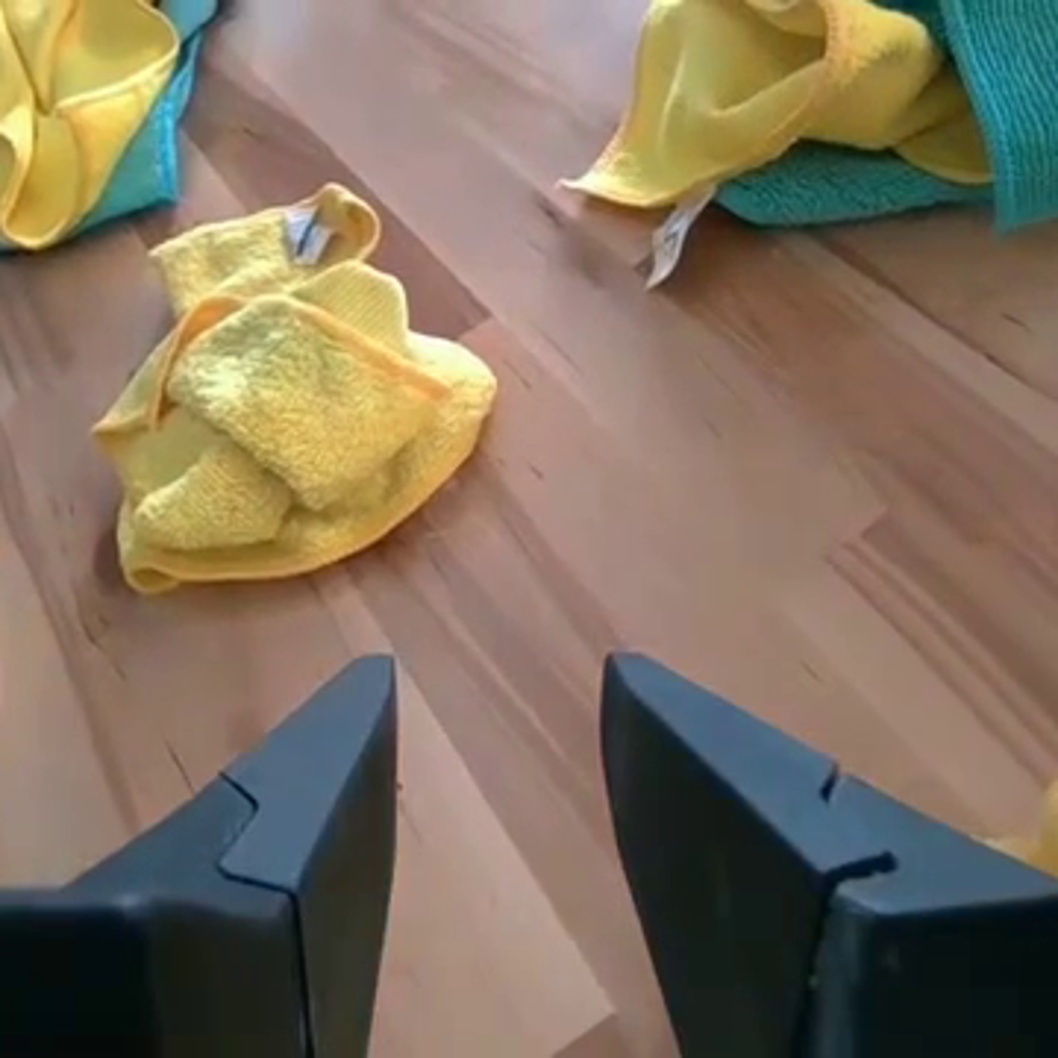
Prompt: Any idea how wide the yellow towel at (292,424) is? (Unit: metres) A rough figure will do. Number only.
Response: 0.12

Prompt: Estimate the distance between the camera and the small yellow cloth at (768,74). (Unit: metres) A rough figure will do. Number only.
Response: 0.27

